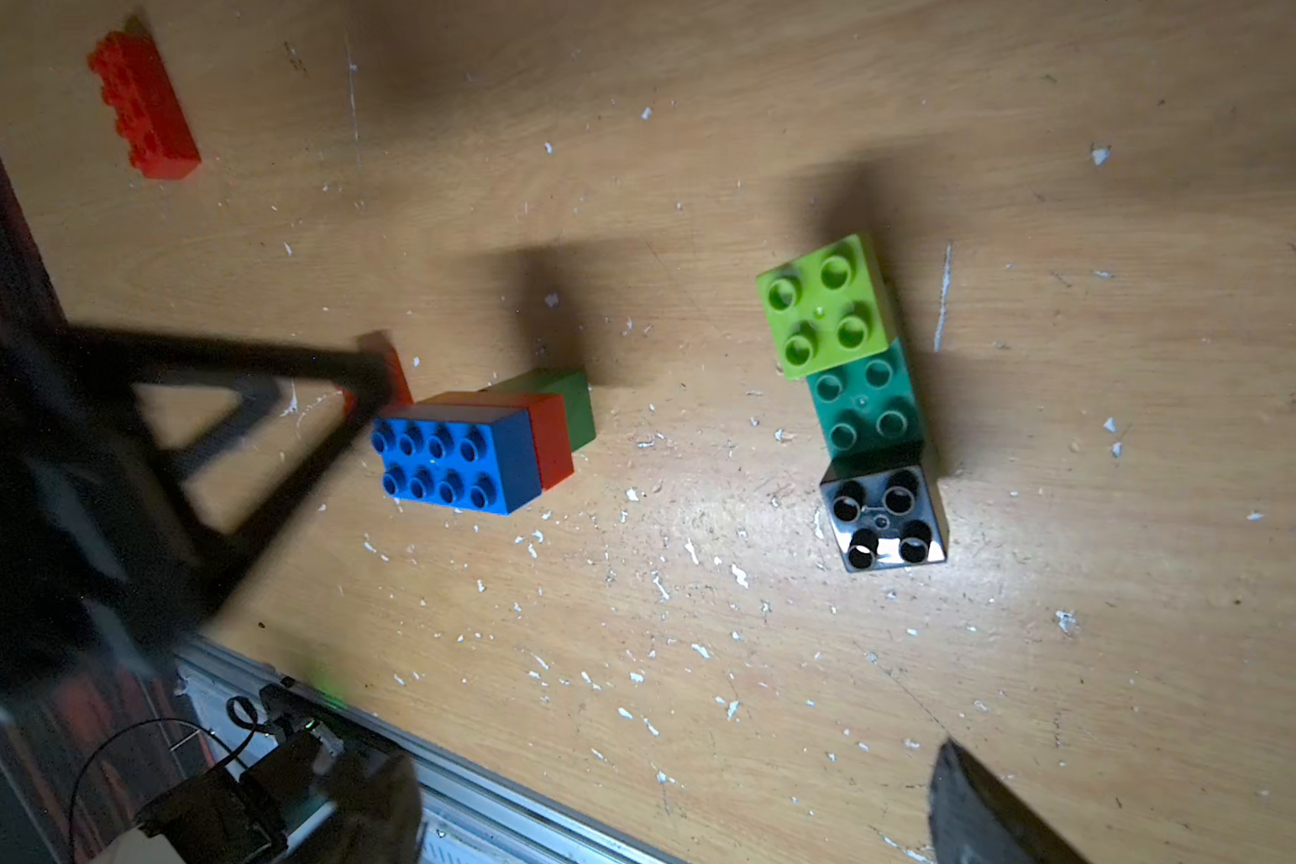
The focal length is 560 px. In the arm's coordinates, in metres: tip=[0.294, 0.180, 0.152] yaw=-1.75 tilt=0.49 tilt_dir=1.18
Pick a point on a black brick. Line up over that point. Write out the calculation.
Black brick: pixel (884, 520)
Where the gripper would land: (841, 473)
Error right in the picture ≈ 0.020 m
Error up in the picture ≈ 0.004 m
Picture right, in the arm's axes = (cos(yaw), sin(yaw)) = (cos(-1.75), sin(-1.75)) = (-0.178, -0.984)
Picture up, in the arm's axes = (-sin(yaw), cos(yaw)) = (0.984, -0.178)
Move = error right × picture right + error up × picture up = 0.020 × (-0.178, -0.984) + 0.004 × (0.984, -0.178) = (0.000, -0.020) m
Target = tip + move = (0.294, 0.180) + (0.000, -0.020) = (0.294, 0.160) m
Length of the move = √(0.000² + (-0.020)²) = 0.02000 m
Lined up to begin with (within 0.02 m)? 0.02000 ≥ 0.02, so no
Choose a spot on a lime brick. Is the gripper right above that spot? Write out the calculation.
Lime brick: pixel (826, 306)
Where the gripper would land: (841, 473)
Error right in the picture ≈ -0.004 m
Error up in the picture ≈ 0.062 m
Picture right, in the arm's axes = (cos(yaw), sin(yaw)) = (cos(-1.75), sin(-1.75)) = (-0.178, -0.984)
Picture up, in the arm's axes = (-sin(yaw), cos(yaw)) = (0.984, -0.178)
Move = error right × picture right + error up × picture up = -0.004 × (-0.178, -0.984) + 0.062 × (0.984, -0.178) = (0.062, -0.007) m
Target = tip + move = (0.294, 0.180) + (0.062, -0.007) = (0.356, 0.173) m
Length of the move = √(0.062² + (-0.007)²) = 0.062 m
Lined up (within 0.02 m)? 0.062 ≥ 0.02, so no
